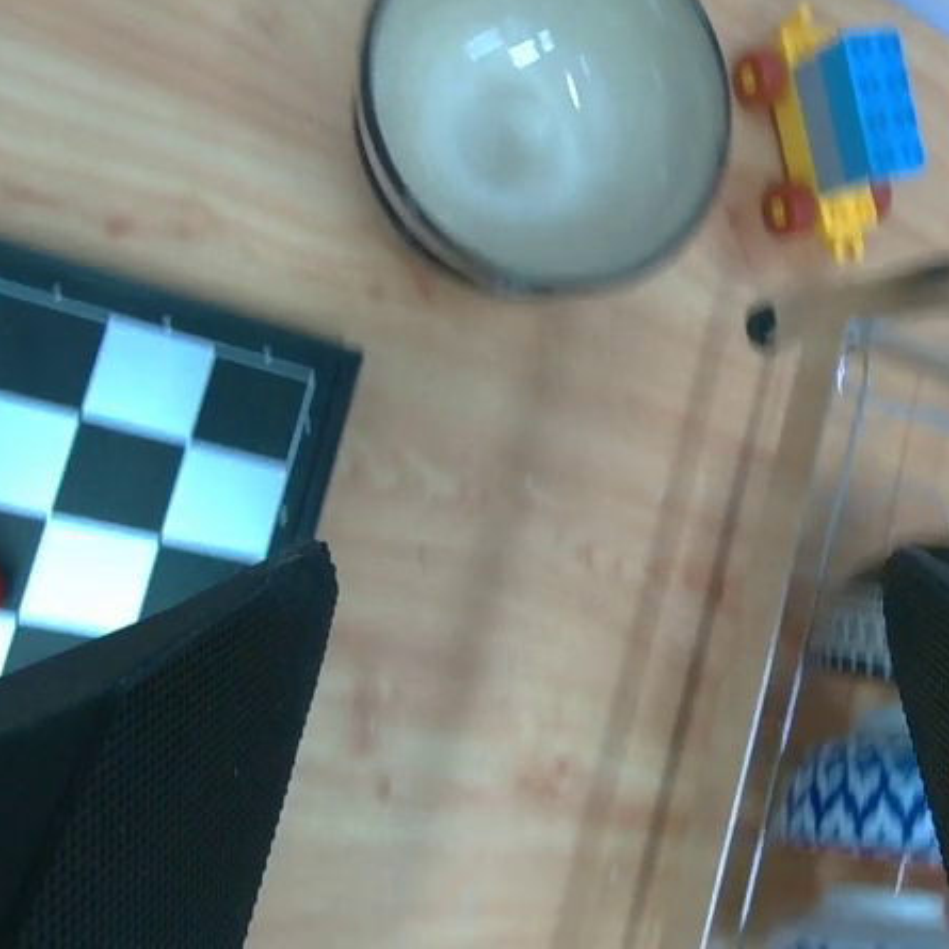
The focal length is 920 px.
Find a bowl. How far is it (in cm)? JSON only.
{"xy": [544, 90], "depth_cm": 35.5}
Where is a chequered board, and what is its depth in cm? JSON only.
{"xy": [111, 421], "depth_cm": 31.8}
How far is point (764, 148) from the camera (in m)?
0.46
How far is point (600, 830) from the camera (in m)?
0.41
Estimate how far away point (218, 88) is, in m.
0.35
